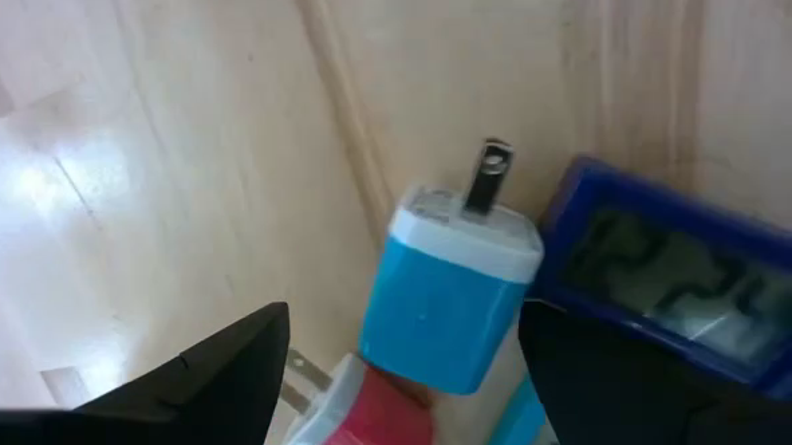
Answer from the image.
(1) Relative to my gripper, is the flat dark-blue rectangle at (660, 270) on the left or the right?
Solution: Right.
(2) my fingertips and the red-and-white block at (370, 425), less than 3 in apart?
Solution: Yes.
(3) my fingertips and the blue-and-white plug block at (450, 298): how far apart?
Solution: 21 mm.
